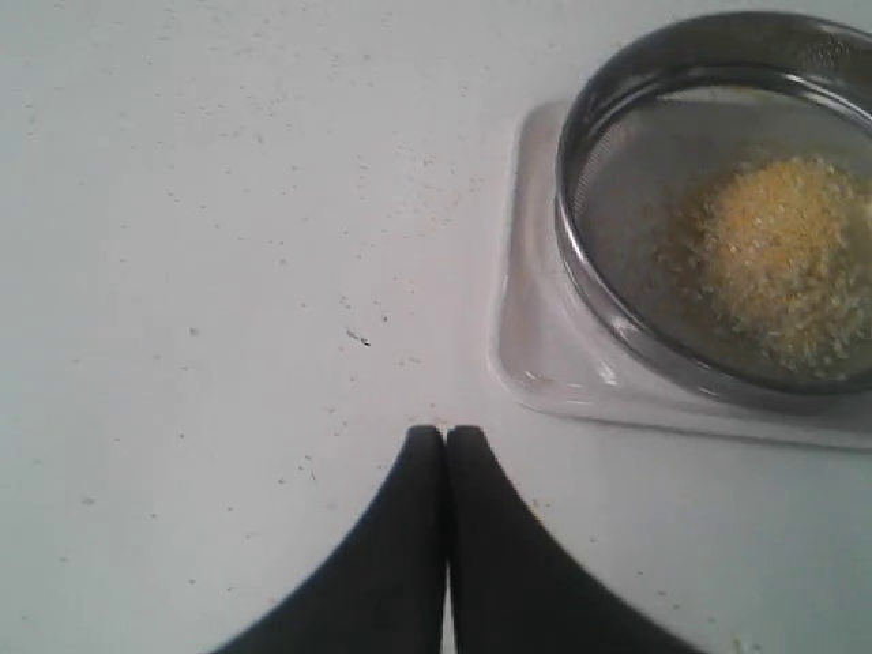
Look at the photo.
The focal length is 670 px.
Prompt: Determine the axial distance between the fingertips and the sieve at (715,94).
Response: Approximately 0.305 meters

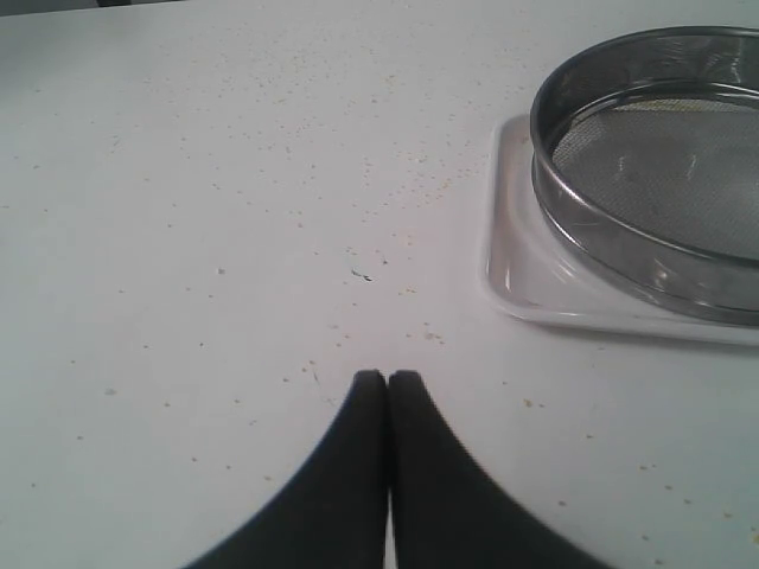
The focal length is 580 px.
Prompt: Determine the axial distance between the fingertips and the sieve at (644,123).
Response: Approximately 0.303 meters

